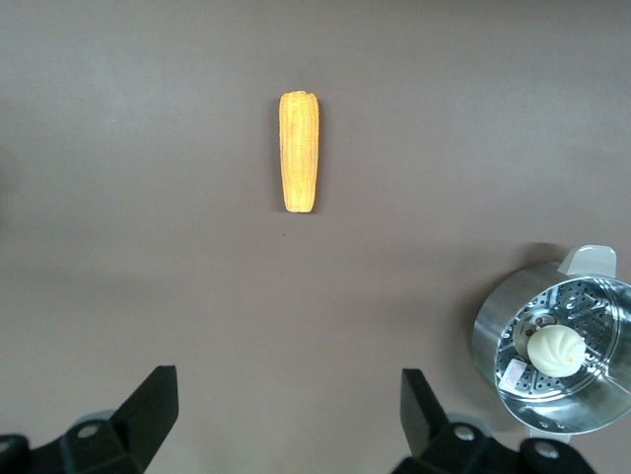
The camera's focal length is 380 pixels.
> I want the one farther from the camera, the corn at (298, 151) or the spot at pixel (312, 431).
the spot at pixel (312, 431)
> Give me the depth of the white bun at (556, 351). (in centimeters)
That's 55.2 cm.
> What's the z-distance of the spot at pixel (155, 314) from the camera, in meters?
0.570 m, roughly.
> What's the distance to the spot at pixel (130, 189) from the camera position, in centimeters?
Its depth is about 53.1 cm.
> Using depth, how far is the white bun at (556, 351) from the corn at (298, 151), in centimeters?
It comes to 46.8 cm.
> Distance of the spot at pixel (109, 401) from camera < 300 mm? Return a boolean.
False
